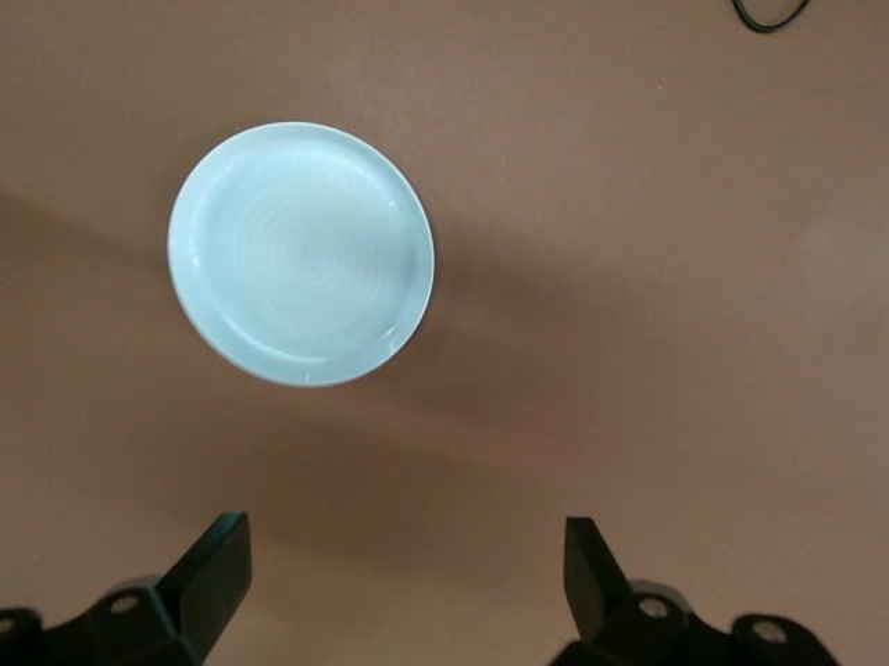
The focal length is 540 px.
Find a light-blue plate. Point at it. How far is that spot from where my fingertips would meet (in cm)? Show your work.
Where the fingertips would meet: at (412, 530), depth ≈ 16.4 cm
Light-blue plate: at (300, 246), depth ≈ 38.9 cm
Ahead = object depth - fingertip depth = 38.9 - 16.4 = 22.5 cm
Right of the fingertips ≈ -9.6 cm
Down from the fingertips ≈ -12.4 cm
Distance = √(ahead² + right² + down²) = √(22.5² + (-9.6)² + (-12.4)²) = 27.4 cm
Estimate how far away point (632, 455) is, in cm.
44.2
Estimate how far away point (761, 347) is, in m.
0.416
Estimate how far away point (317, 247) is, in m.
0.389
